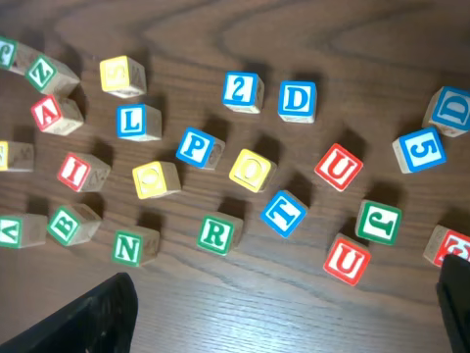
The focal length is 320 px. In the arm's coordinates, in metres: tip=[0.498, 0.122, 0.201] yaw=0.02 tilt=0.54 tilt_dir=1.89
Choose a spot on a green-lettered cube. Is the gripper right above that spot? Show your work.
Green-lettered cube: at (379, 219)
Where the gripper would land: (316, 231)
Gap right in the picture: about 0.053 m
Gap up in the picture: about 0.014 m
Picture right, in the arm's axes = (cos(yaw), sin(yaw)) = (cos(0.02), sin(0.02)) = (1.000, 0.020)
Picture up, in the arm's axes = (-sin(yaw), cos(yaw)) = (-0.020, 1.000)
Move = gap right * picture right + gap up * picture up = 0.053 * (1.000, 0.020) + 0.014 * (-0.020, 1.000) = (0.053, 0.015) m
New position = tip + move = (0.498, 0.122) + (0.053, 0.015) = (0.551, 0.137) m
Length of the move = sqrt(0.053^2 + 0.015^2) = 0.055 m
Lined up (within 0.02 m)? 0.055 >= 0.02, so no
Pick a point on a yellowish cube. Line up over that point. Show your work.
Yellowish cube: at (253, 171)
Where the gripper would land: (316, 231)
Gap right in the picture: about -0.053 m
Gap up in the picture: about 0.054 m
Picture right, in the arm's axes = (cos(yaw), sin(yaw)) = (cos(0.02), sin(0.02)) = (1.000, 0.020)
Picture up, in the arm's axes = (-sin(yaw), cos(yaw)) = (-0.020, 1.000)
Move = gap right * picture right + gap up * picture up = -0.053 * (1.000, 0.020) + 0.054 * (-0.020, 1.000) = (-0.054, 0.053) m
New position = tip + move = (0.498, 0.122) + (-0.054, 0.053) = (0.444, 0.175) m
Length of the move = sqrt((-0.054)^2 + 0.053^2) = 0.076 m
Lined up already (within 0.02 m)? 0.076 >= 0.02, so no
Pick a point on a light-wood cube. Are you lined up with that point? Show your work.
Light-wood cube: at (7, 155)
Where the gripper would land: (316, 231)
Gap right in the picture: about -0.316 m
Gap up in the picture: about 0.074 m
Picture right, in the arm's axes = (cos(yaw), sin(yaw)) = (cos(0.02), sin(0.02)) = (1.000, 0.020)
Picture up, in the arm's axes = (-sin(yaw), cos(yaw)) = (-0.020, 1.000)
Move = gap right * picture right + gap up * picture up = -0.316 * (1.000, 0.020) + 0.074 * (-0.020, 1.000) = (-0.317, 0.068) m
New position = tip + move = (0.498, 0.122) + (-0.317, 0.068) = (0.181, 0.190) m
Length of the move = sqrt((-0.317)^2 + 0.068^2) = 0.324 m
Lined up (within 0.02 m)? 0.324 >= 0.02, so no
